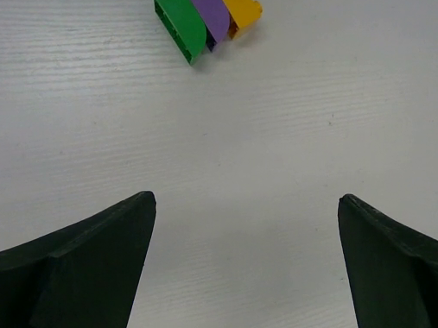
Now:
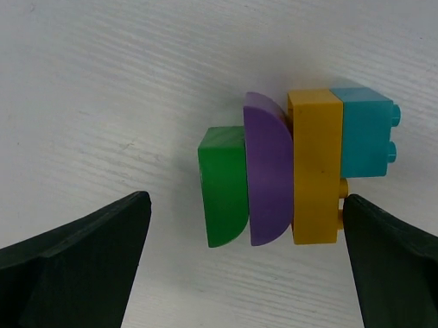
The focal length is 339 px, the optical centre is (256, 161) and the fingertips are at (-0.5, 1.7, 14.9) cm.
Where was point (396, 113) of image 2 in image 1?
out of view
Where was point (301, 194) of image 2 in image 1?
out of view
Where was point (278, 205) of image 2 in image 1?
[216, 5]
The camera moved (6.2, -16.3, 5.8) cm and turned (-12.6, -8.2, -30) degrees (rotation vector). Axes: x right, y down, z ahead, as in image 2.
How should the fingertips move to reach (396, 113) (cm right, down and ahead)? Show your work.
In image 1: out of view, so can't triangulate
Depth ≈ 13.8 cm
Right of the camera = (x - centre x) * depth / focal length = (396 - 256) * 13.8 / 339 = 5.7 cm
Down from the camera = (y - centre y) * depth / focal length = (113 - 161) * 13.8 / 339 = -2.0 cm
From the fingertips = (right, down, depth) - fingertips = (5.7, -2.0, 13.8) - (-0.5, 1.7, 14.9) = (6.2, -3.7, -1.1) cm
Is that point where the fingertips would close? no
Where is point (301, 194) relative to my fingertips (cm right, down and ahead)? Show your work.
In image 1: out of view, so can't triangulate
Depth ≈ 14.1 cm
Right of the camera = (x - centre x) * depth / focal length = (301 - 256) * 14.1 / 339 = 1.9 cm
Down from the camera = (y - centre y) * depth / focal length = (194 - 161) * 14.1 / 339 = 1.4 cm
From the fingertips = (right, down, depth) - fingertips = (1.9, 1.4, 14.1) - (-0.5, 1.7, 14.9) = (2.4, -0.3, -0.8) cm
Is that point where the fingertips would close? maybe
